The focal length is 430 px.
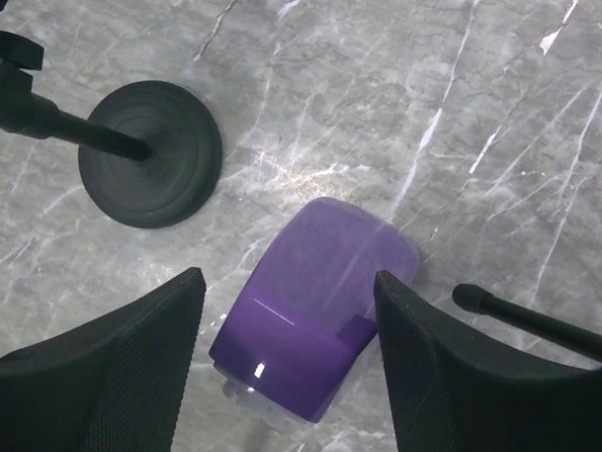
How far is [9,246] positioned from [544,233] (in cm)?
42.0

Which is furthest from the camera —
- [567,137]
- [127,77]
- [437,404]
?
[127,77]

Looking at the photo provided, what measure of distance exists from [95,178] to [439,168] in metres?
0.261

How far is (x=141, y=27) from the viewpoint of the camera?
1.131ft

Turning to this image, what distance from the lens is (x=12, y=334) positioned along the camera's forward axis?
358 millimetres

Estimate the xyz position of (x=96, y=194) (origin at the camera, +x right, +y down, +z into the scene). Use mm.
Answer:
(-160, -25, 334)

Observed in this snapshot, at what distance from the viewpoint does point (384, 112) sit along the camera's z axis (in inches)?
12.34

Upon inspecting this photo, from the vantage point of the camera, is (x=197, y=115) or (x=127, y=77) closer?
(x=197, y=115)

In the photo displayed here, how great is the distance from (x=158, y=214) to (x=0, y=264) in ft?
0.515

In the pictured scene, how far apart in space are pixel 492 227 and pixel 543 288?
53 millimetres

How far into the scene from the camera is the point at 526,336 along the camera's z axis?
29.5 centimetres

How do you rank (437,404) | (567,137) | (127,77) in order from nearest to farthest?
(437,404) < (567,137) < (127,77)

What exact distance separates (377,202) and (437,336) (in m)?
0.234

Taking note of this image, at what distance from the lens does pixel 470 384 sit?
0.063 m

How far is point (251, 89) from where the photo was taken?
330mm

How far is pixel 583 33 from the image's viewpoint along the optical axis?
0.961 ft

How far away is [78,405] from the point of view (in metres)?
0.068

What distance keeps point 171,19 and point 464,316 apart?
0.320 metres

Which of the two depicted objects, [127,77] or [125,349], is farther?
[127,77]

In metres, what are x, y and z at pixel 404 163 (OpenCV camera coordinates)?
(0.075, -0.045, 0.311)

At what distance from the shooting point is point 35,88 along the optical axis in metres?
0.359

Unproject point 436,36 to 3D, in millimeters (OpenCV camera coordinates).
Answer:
(99, -138, 309)

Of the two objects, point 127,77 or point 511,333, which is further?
point 127,77
